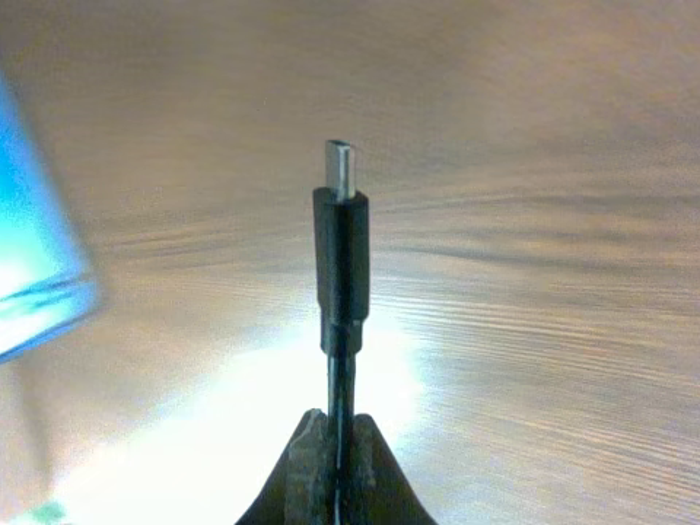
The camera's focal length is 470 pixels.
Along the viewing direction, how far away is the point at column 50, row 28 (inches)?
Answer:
13.8 inches, roughly.
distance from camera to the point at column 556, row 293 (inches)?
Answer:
Around 6.5 inches.
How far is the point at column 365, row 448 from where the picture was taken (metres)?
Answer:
About 0.074 metres from the camera.
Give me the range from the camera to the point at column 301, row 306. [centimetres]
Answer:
That's 25.1 centimetres.
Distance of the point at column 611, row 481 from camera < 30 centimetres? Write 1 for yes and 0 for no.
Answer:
1
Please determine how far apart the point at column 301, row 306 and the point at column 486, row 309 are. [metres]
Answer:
Looks like 0.104 metres.
